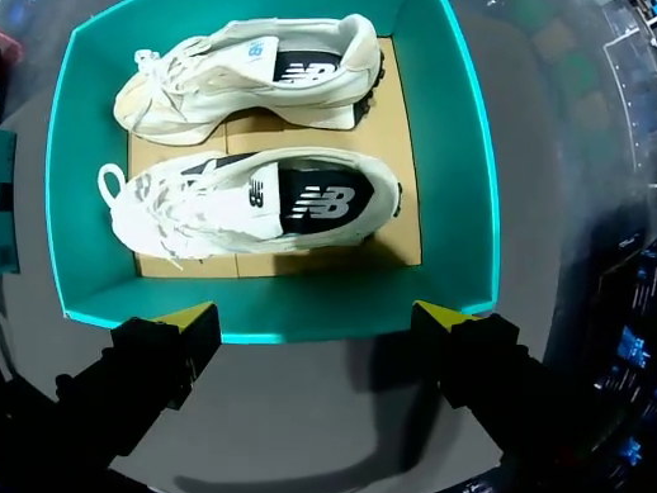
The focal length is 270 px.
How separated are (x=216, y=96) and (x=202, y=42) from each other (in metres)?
0.06

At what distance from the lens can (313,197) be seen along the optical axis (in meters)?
0.24

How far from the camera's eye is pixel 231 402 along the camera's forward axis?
12.77 inches

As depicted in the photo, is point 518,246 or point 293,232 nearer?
point 293,232

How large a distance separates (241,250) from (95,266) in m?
0.18

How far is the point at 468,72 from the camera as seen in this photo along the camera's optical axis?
143 mm

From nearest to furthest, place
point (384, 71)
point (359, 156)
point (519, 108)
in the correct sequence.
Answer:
point (359, 156) < point (384, 71) < point (519, 108)

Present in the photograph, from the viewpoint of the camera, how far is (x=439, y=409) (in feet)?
1.15

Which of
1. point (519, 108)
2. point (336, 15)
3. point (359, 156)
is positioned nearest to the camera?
point (359, 156)

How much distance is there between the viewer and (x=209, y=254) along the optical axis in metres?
0.21

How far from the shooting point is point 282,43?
200mm

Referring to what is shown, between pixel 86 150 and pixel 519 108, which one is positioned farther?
pixel 519 108

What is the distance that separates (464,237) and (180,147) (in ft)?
1.01

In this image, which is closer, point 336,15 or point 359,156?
point 359,156

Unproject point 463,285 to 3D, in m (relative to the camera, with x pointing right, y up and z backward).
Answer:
(0.115, -0.036, -0.207)

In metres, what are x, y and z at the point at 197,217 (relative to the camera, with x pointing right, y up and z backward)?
(-0.105, 0.021, -0.196)

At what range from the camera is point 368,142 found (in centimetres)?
27.6

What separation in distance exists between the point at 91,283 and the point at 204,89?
223mm

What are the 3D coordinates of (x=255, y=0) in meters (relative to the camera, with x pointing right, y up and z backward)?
(-0.067, 0.232, -0.168)

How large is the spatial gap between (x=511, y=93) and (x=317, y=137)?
0.31 m

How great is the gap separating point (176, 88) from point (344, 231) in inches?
7.19

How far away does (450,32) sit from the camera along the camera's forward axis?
0.14 meters

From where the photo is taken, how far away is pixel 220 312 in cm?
19.5
